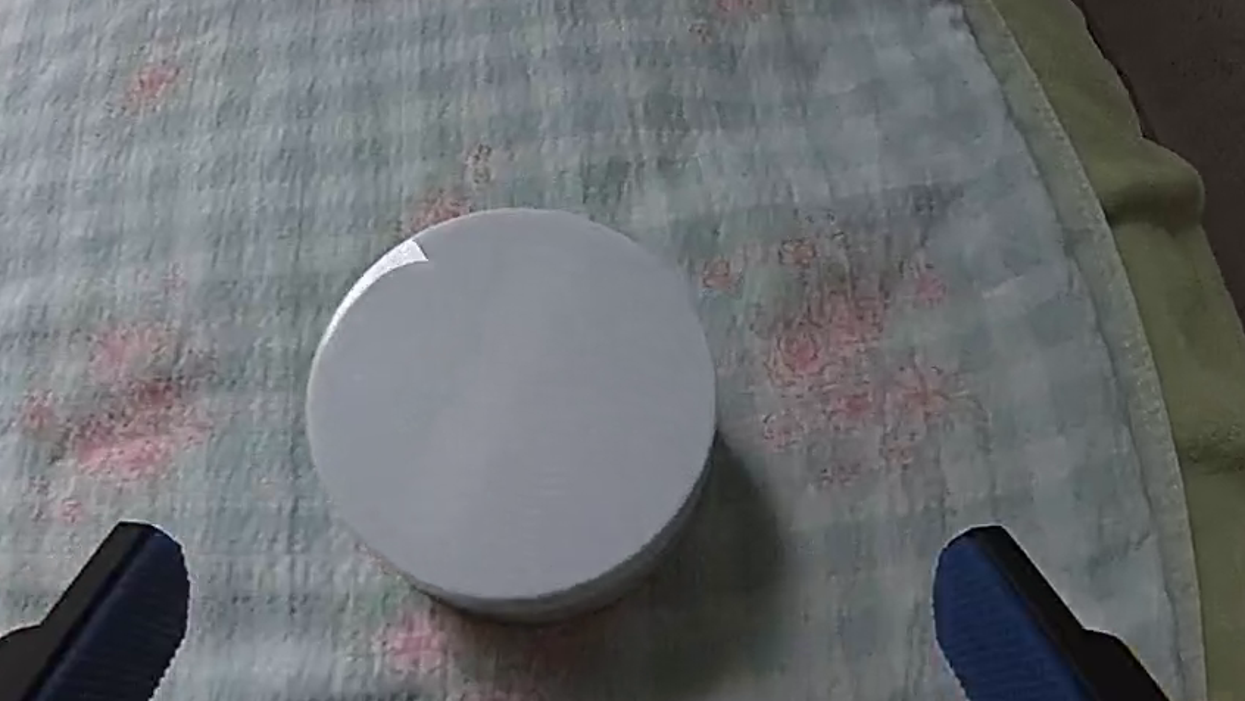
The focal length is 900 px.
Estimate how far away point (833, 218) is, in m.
0.20
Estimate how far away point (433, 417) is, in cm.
14.3
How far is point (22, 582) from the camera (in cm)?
17.0
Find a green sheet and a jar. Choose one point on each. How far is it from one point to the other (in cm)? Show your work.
Green sheet: pixel (1170, 277), depth ~ 19.0 cm
Jar: pixel (511, 413), depth ~ 14.2 cm
Offset in the image plane ~ 16.6 cm
Depth offset = 19.0 - 14.2 = 4.8 cm
Total distance = sqrt(offset in the image plane**2 + depth offset**2) = sqrt(16.6**2 + 4.8**2) = 17.3 cm
